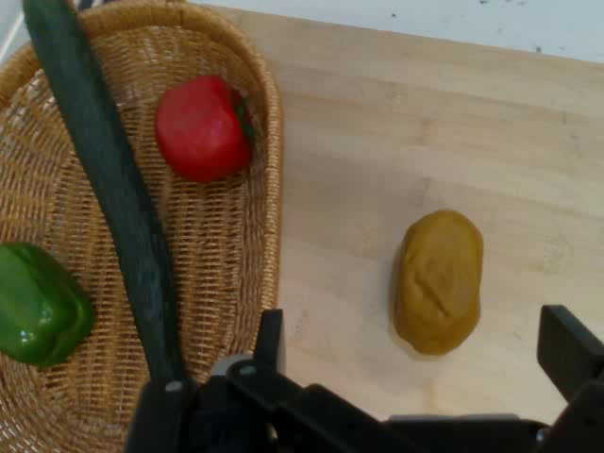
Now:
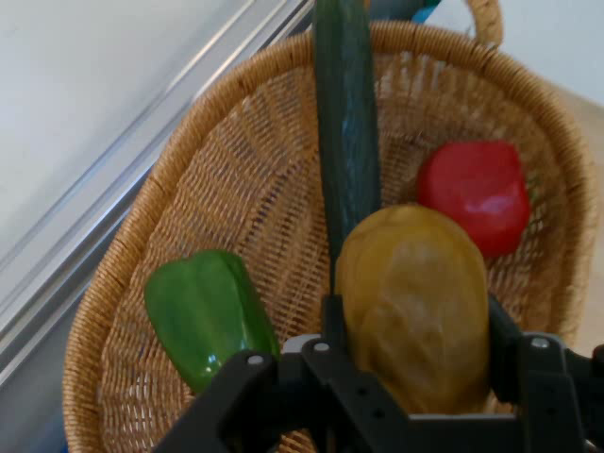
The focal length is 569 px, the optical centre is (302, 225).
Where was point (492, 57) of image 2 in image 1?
[182, 8]
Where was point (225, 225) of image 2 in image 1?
[29, 225]
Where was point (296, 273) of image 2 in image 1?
[98, 242]
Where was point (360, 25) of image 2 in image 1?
[60, 17]
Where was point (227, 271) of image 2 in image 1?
[15, 257]
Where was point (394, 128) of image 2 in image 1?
[149, 95]
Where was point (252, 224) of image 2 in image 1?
[52, 216]
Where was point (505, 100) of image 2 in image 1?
[210, 41]
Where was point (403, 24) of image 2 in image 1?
[107, 5]
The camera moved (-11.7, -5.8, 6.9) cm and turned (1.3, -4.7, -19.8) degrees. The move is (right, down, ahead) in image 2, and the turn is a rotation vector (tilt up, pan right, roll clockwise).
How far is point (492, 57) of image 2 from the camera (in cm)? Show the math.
Match in image 1: (182, 8)
Lens distortion: small
Corrected for the turn = (182, 8) rotated by (-1.3, 4.7, 19.8) degrees = (307, 5)
Shift in x = 307 − 492 = -185 px
Pixels from centre = 307 − 302 = 5 px
Depth = (focal length × move right − pixels from centre × move ahead) / shift = (569 × (-11.7) − 5 × 6.9) / (-185) = (-6657.3 − 34.5) / (-185) = -6691.8 / (-185) = 36.2 cm
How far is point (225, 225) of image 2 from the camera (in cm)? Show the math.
Match in image 1: (29, 225)
Lens distortion: small
Corrected for the turn = (29, 225) rotated by (-1.3, 4.7, 19.8) degrees = (97, 156)
Shift in x = 97 − 225 = -128 px
Pixels from centre = 97 − 302 = -205 px
Depth = (focal length × move right − pixels from centre × move ahead) / shift = (569 × (-11.7) − (-205) × 6.9) / (-128) = (-6657.3 − (-1414.5)) / (-128) = -5242.8 / (-128) = 41.0 cm
